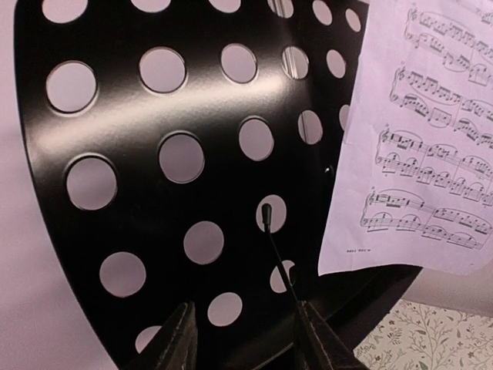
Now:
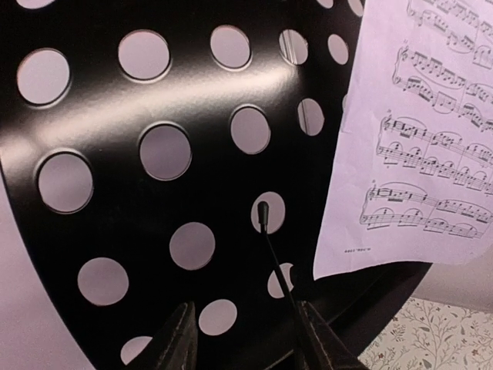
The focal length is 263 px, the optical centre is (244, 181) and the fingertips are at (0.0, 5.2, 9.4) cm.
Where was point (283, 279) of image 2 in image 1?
[285, 275]
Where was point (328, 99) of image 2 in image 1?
[326, 111]
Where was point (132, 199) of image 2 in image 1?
[152, 199]
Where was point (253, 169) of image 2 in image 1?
[258, 174]
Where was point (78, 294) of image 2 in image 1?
[99, 285]
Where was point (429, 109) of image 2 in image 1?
[425, 124]
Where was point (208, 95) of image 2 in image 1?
[219, 108]
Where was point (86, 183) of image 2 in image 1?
[110, 185]
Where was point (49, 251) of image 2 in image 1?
[74, 246]
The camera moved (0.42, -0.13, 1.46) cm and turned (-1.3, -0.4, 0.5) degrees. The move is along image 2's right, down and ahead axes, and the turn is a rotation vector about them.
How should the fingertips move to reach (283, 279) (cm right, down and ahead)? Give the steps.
Same point in image 1: (285, 275)
Lens distortion: small
Without the rotation = (285, 275) rotated by (1.3, 0.4, -0.5) degrees = (287, 268)
Parallax in y = 268 - 279 = -11 px
Pixels from centre = 268 - 181 = 87 px
Depth = (focal length * move down - pixels from centre * move ahead) / parallax = (263 * (-0.13) - 87 * 1.46) / (-11) = (-34.19 - 127.02) / (-11) = -161.21 / (-11) = 14.7 cm
Right of the camera ≈ 2.3 cm
Down from the camera ≈ 5.8 cm
Offset = (right, down, depth) - fingertips = (2.3, 5.8, 14.7) - (0.0, 5.2, 9.4) = (2.3, 0.6, 5.3) cm
Between the fingers? no
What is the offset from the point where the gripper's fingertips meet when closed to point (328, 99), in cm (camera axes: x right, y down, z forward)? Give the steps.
Same point in image 1: (326, 111)
Lens distortion: small
Without the rotation = (326, 111) rotated by (1.3, 0.4, -0.5) degrees = (328, 104)
Parallax in y = 104 - 99 = 5 px, too small to triangulate
Depth by eye ≈ 15.5 cm
Right of the camera ≈ 5.3 cm
Down from the camera ≈ -5.2 cm
Offset = (right, down, depth) - fingertips = (5.3, -5.2, 15.5) - (0.0, 5.2, 9.4) = (5.3, -10.4, 6.1) cm
Between the fingers? no
